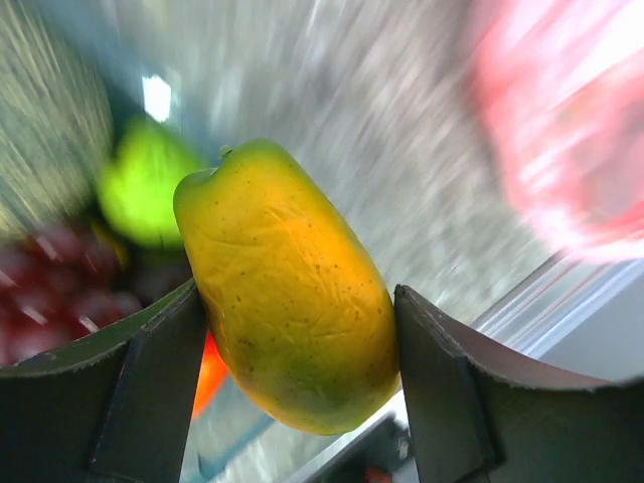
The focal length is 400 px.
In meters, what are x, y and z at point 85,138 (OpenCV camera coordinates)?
(-0.112, -0.050, 0.186)

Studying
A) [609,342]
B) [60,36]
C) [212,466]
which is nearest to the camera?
[60,36]

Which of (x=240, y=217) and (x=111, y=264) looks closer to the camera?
(x=240, y=217)

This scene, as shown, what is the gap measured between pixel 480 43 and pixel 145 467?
331 mm

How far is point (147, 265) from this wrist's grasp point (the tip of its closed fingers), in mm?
122

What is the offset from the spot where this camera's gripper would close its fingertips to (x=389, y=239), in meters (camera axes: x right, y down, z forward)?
(0.066, -0.021, 0.191)

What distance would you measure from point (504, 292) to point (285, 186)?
1.096 feet

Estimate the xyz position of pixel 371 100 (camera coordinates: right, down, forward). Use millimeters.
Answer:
(39, -109, 297)

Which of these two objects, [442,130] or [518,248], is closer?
[442,130]

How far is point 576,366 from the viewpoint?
44.8 centimetres

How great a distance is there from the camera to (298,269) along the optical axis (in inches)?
4.71

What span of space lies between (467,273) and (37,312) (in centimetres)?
33.2

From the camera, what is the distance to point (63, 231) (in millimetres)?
197

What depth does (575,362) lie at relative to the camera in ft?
1.46

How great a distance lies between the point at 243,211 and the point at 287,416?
6.9 cm

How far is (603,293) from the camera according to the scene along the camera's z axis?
420 millimetres

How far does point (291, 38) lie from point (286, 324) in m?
0.23

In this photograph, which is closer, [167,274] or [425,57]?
[167,274]

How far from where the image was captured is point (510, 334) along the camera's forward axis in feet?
1.34

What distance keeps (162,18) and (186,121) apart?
0.209 ft

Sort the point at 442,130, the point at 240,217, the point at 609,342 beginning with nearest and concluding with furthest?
the point at 240,217, the point at 442,130, the point at 609,342

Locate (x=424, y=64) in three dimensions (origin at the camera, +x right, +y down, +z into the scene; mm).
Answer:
(79, -136, 297)

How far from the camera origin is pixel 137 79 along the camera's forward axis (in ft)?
0.84

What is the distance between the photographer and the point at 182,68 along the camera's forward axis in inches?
10.28

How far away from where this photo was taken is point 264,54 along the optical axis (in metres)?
0.27

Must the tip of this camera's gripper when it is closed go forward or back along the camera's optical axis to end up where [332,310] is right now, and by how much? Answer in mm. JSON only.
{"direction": "back", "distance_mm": 29}

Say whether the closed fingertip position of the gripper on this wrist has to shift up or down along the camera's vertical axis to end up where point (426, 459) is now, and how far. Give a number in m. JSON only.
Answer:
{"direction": "down", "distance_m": 0.042}
